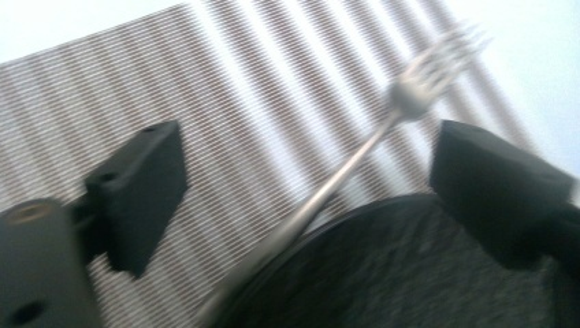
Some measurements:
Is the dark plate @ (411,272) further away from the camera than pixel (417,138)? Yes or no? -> no
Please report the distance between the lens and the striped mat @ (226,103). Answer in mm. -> about 132 millimeters
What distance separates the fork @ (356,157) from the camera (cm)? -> about 14.0 centimeters
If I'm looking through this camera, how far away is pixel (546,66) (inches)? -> about 7.1 inches
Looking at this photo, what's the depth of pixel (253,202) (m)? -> about 0.126 meters
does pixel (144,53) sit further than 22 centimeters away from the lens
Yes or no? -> no
